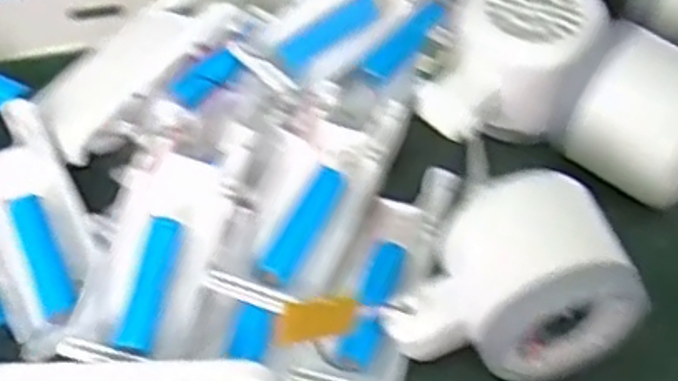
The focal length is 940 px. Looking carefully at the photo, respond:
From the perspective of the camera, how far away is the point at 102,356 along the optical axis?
32.7 cm

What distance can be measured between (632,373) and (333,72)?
177mm

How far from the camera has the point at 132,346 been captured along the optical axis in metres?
0.33

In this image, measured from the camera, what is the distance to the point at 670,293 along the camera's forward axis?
0.35m

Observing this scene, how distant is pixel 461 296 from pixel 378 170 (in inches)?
2.94

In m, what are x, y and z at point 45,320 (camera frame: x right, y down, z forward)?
(-0.108, 0.048, 0.350)

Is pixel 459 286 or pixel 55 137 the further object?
pixel 55 137

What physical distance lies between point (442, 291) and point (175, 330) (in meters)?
0.10

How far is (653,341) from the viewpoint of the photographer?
1.127 ft

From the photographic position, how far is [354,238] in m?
0.36

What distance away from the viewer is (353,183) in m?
0.37

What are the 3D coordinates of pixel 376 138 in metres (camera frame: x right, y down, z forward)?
(0.015, -0.021, 0.376)

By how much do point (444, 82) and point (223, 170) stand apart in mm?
94

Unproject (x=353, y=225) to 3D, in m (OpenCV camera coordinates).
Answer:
(0.006, 0.013, 0.362)

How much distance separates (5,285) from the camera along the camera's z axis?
0.35 meters

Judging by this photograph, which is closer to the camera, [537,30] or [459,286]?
[459,286]

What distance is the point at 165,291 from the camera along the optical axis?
1.140 feet

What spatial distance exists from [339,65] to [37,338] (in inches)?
6.59

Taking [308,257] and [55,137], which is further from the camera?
[55,137]

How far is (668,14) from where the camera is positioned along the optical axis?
1.291 feet

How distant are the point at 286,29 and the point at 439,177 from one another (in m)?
0.10
